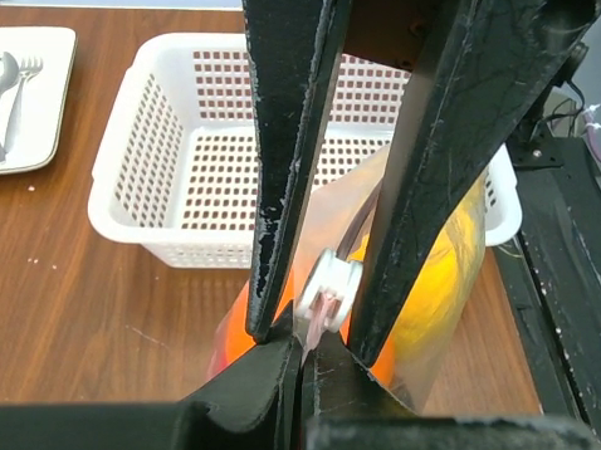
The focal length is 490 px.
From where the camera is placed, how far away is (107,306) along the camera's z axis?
45.5 cm

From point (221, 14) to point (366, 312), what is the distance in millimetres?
733

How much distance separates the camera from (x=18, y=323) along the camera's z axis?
0.443 metres

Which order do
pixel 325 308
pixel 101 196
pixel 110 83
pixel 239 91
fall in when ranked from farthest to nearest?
pixel 110 83, pixel 239 91, pixel 101 196, pixel 325 308

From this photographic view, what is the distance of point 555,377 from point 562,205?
203 millimetres

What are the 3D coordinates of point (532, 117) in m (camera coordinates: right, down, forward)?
(0.286, -0.133, 0.584)

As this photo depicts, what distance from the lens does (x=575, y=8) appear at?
0.227ft

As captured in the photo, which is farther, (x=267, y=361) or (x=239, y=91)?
(x=239, y=91)

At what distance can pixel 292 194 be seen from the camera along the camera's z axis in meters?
0.093

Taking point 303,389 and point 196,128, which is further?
point 196,128

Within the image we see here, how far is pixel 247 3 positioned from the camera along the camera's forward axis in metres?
0.078

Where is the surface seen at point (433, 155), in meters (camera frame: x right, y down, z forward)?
(0.023, -0.012, 0.083)

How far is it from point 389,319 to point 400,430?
0.075 metres

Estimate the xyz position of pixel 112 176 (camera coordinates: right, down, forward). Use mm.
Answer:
(-153, -39, 414)

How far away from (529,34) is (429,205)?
0.105 ft

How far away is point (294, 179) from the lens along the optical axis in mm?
91

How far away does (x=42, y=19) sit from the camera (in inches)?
28.40

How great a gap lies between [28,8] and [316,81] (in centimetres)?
81.8

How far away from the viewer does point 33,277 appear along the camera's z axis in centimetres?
47.1

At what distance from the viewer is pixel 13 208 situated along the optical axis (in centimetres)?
51.9

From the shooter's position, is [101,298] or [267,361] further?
[101,298]

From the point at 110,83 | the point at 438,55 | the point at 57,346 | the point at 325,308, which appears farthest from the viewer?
the point at 110,83

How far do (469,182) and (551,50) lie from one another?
0.025 m
